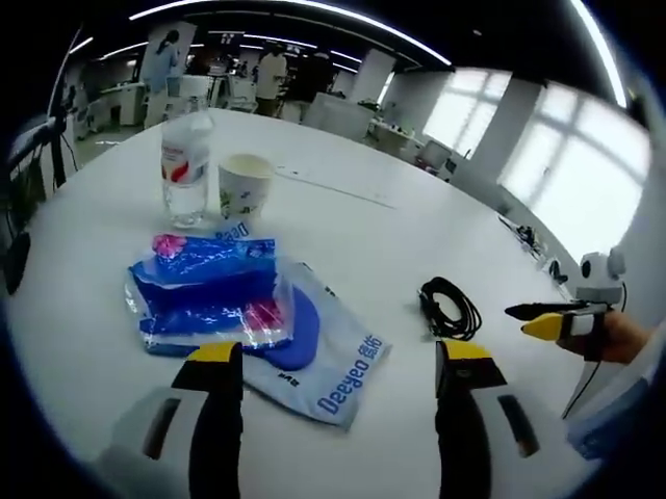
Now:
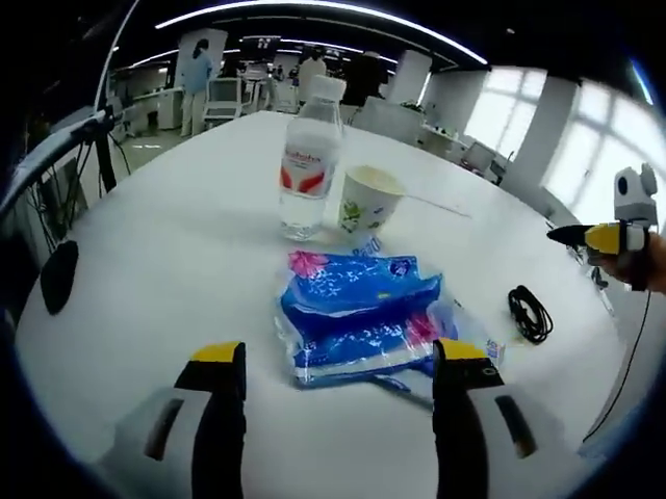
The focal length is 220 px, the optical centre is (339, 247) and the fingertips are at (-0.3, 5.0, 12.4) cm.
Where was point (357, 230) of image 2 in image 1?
[230, 216]
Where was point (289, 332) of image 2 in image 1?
[138, 301]
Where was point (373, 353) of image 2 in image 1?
[206, 330]
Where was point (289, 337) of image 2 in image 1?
[138, 304]
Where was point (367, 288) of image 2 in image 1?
[215, 268]
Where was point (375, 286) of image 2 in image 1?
[223, 266]
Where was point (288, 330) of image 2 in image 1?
[137, 298]
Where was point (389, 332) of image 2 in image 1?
[226, 312]
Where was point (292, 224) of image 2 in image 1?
[174, 212]
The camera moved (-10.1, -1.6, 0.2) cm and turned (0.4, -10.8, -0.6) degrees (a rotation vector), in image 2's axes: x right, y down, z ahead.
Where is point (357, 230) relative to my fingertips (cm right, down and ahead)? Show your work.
Same point in image 1: (230, 216)
Lens distortion: too large to triangulate
Estimated depth ≈ 25.1 cm
Right of the camera = (x - centre x) * depth / focal length = (357 - 339) * 25.1 / 220 = 2.1 cm
Down from the camera = (y - centre y) * depth / focal length = (230 - 247) * 25.1 / 220 = -1.9 cm
Offset = (right, down, depth) - fingertips = (2.1, -1.9, 25.1) - (-0.3, 5.0, 12.4) = (2.4, -6.9, 12.7) cm
Is that point where the fingertips would close? no
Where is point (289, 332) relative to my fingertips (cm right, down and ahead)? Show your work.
Same point in image 1: (138, 301)
Lens distortion: too large to triangulate
Estimated depth ≈ 14.1 cm
Right of the camera ≈ -3.4 cm
Down from the camera ≈ 5.9 cm
Offset = (right, down, depth) - fingertips = (-3.4, 5.9, 14.1) - (-0.3, 5.0, 12.4) = (-3.1, 0.9, 1.7) cm
Is that point where the fingertips would close? no
